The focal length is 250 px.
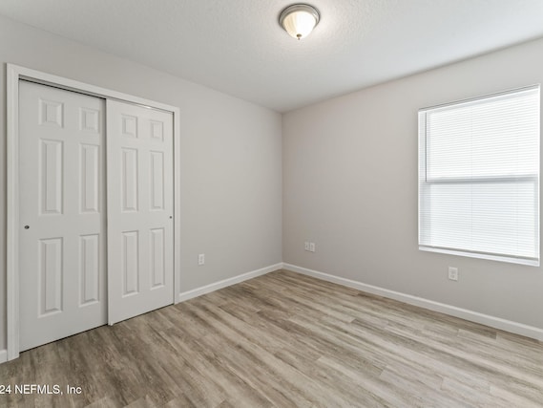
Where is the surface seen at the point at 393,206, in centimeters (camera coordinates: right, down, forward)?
(142, 3, 284)

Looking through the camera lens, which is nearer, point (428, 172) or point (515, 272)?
point (515, 272)

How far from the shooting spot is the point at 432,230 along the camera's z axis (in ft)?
8.49

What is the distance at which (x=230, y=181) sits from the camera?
338 cm

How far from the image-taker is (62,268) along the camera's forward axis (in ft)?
7.11

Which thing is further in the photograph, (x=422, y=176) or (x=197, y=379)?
(x=422, y=176)

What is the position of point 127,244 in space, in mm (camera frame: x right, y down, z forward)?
(-1404, 393, 2514)

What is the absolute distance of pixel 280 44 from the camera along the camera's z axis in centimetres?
216

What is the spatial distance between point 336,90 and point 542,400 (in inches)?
126

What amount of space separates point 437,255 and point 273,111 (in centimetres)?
297

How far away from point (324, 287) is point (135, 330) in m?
2.16

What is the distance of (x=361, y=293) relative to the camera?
303cm

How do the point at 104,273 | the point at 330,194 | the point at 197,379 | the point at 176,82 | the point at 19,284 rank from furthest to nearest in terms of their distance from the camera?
the point at 330,194 > the point at 176,82 > the point at 104,273 > the point at 19,284 > the point at 197,379

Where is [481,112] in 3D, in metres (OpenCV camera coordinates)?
(1.98, -0.86, 2.27)

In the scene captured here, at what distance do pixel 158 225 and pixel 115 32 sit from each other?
1.73 meters

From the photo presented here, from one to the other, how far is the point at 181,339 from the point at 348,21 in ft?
9.37

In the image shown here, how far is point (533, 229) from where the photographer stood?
6.65 feet

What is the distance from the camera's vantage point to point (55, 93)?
2.12 meters

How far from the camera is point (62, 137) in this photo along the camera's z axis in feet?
7.04

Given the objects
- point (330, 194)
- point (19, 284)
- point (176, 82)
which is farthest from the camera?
point (330, 194)

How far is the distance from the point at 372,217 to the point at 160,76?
113 inches

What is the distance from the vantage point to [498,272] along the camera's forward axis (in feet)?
7.15
